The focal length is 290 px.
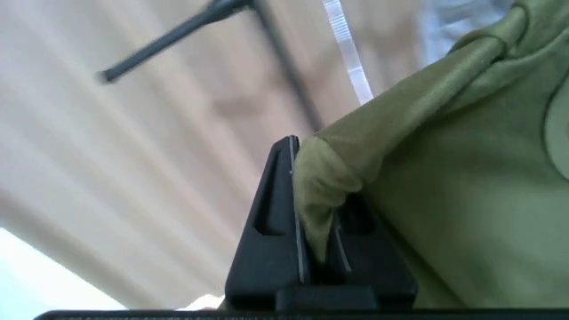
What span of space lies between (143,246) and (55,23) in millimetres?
735

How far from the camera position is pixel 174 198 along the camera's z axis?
87.9cm

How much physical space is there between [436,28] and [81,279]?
1.508m

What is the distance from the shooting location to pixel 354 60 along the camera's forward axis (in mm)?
628

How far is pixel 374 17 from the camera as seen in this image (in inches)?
23.01

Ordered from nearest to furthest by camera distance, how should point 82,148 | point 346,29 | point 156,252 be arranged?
point 346,29
point 82,148
point 156,252

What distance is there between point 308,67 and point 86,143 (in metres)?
0.612

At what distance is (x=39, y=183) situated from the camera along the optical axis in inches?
33.48

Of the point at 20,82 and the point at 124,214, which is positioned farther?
the point at 124,214

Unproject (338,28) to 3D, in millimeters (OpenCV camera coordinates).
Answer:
(116, -267, 594)

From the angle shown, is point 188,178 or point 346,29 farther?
point 188,178

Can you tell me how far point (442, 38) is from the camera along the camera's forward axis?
527 millimetres

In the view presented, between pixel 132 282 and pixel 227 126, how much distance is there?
0.900 m

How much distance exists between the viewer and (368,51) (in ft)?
2.033

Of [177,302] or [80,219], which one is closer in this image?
[80,219]

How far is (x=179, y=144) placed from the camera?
30.37 inches

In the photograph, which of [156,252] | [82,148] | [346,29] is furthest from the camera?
[156,252]

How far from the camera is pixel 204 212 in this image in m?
0.915

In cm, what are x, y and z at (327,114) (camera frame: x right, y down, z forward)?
(11.3, -11.0, 72.1)

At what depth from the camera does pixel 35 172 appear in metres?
0.824

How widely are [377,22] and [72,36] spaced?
0.642 meters

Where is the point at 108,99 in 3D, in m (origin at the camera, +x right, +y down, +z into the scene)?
(-0.418, -0.142, 0.688)

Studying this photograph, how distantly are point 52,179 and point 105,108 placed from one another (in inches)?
12.94
